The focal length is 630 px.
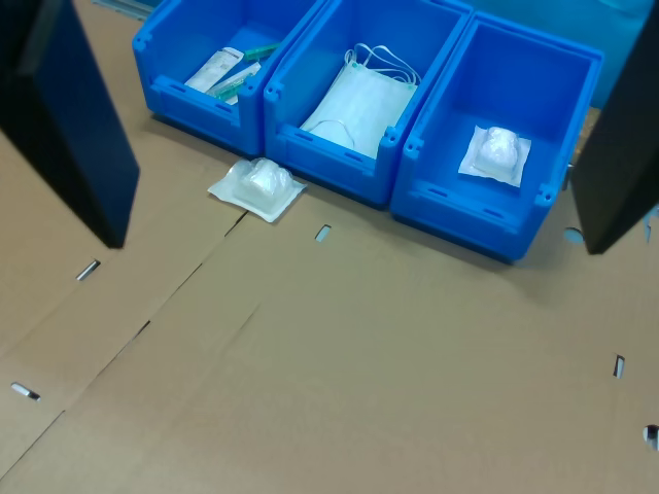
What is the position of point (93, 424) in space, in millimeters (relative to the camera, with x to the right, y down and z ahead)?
(-187, 140, 501)

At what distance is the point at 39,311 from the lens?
1.851 ft

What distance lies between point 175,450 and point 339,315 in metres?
0.19

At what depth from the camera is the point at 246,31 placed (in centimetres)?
86.4

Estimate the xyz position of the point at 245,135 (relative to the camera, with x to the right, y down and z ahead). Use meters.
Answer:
(-0.096, -0.122, 0.701)

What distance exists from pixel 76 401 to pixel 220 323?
0.440 ft

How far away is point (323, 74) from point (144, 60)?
208 millimetres

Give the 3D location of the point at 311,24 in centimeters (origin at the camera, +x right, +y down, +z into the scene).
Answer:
(-2.3, -24.4, 70.4)

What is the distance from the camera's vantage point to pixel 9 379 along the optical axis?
0.52 meters

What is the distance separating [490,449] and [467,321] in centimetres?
13.0

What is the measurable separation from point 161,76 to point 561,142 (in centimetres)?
43.5

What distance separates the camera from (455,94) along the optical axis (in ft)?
2.55

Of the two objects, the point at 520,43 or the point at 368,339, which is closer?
the point at 368,339

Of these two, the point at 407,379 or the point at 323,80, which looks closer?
the point at 407,379

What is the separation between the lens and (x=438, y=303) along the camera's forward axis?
24.86 inches

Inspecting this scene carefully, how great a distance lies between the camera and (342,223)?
2.257 feet

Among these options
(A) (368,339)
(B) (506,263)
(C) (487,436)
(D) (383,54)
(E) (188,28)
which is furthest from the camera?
(D) (383,54)

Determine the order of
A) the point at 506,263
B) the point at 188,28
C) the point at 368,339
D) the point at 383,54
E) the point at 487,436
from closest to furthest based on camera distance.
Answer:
the point at 487,436, the point at 368,339, the point at 506,263, the point at 188,28, the point at 383,54

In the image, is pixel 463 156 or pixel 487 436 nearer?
pixel 487 436

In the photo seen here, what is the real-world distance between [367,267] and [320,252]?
5.0 centimetres

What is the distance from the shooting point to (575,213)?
74.9 cm

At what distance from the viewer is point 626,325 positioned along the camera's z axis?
645 millimetres

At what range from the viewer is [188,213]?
66.9 cm
